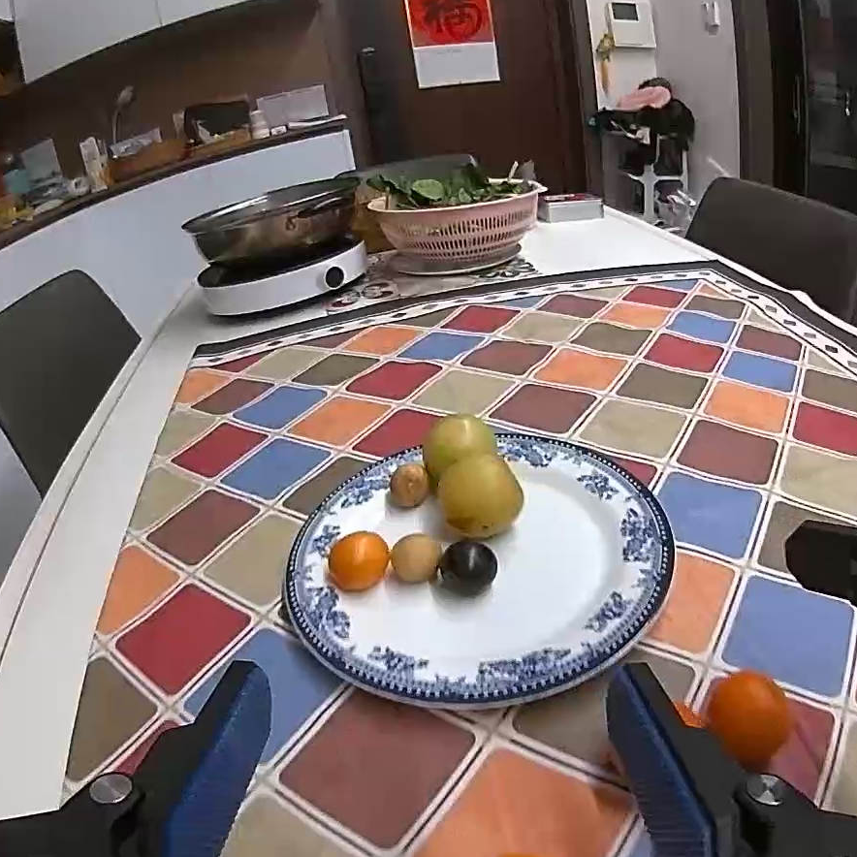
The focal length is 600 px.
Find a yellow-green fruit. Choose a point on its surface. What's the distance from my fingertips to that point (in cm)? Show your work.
Where the fingertips would meet: pixel (437, 673), depth ≈ 13.1 cm
Yellow-green fruit: pixel (480, 491), depth ≈ 32.6 cm
Ahead = object depth - fingertip depth = 32.6 - 13.1 = 19.5 cm
Right of the fingertips ≈ 2.3 cm
Down from the fingertips ≈ -4.9 cm
Distance = √(ahead² + right² + down²) = √(19.5² + 2.3² + (-4.9)²) = 20.2 cm
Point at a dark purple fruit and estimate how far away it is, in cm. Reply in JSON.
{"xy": [469, 565], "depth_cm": 30.7}
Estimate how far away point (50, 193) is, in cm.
151.0
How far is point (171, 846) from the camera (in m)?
0.067
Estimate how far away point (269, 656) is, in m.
0.303
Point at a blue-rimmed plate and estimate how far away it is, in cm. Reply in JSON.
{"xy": [587, 556], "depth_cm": 32.5}
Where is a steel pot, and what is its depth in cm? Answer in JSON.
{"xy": [291, 220], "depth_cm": 66.7}
